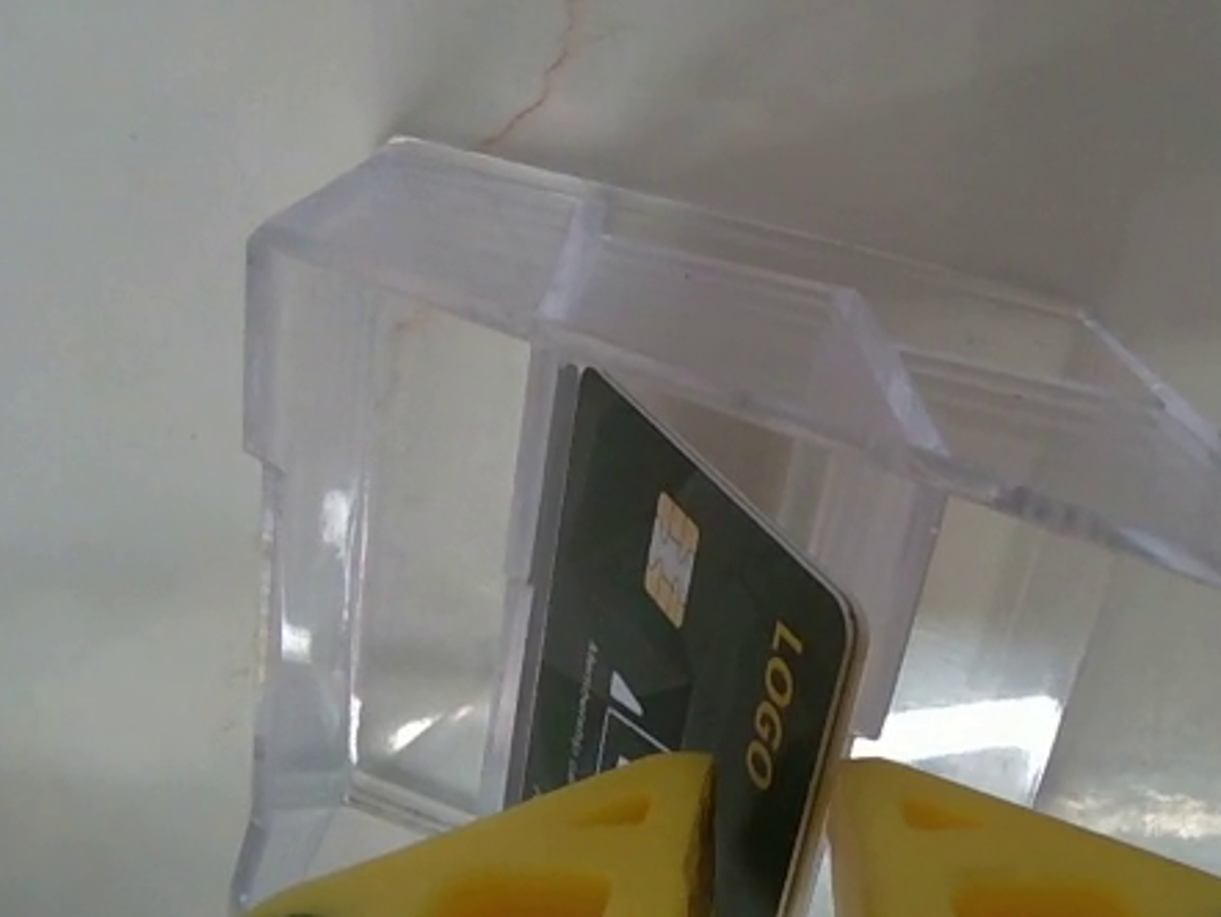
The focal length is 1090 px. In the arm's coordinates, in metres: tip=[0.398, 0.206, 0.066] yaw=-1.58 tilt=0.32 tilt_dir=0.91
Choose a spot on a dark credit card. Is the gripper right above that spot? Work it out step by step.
Dark credit card: at (691, 636)
Spot straight below the gripper: (778, 805)
Error right in the picture ≈ -0.011 m
Error up in the picture ≈ 0.010 m
Picture right, in the arm's axes = (cos(yaw), sin(yaw)) = (cos(-1.58), sin(-1.58)) = (-0.009, -1.000)
Picture up, in the arm's axes = (-sin(yaw), cos(yaw)) = (1.000, -0.009)
Move = error right · picture right + error up · picture up = -0.011 · (-0.009, -1.000) + 0.010 · (1.000, -0.009) = (0.010, 0.011) m
Goal = tip + move = (0.398, 0.206) + (0.010, 0.011) = (0.408, 0.217) m
Length of the move = √(0.010² + 0.011²) = 0.015 m
Lined up (within 0.02 m)? 0.015 < 0.02, so yes
